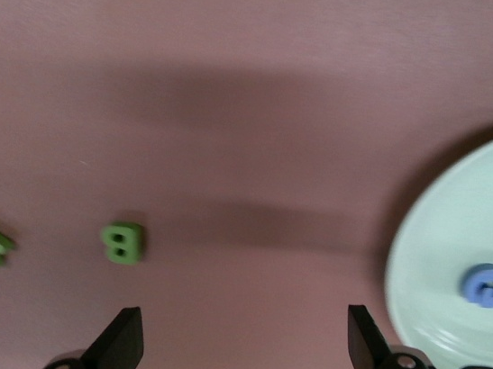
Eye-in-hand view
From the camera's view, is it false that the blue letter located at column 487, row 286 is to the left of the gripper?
Yes

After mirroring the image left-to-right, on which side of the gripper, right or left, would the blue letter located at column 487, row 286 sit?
Left

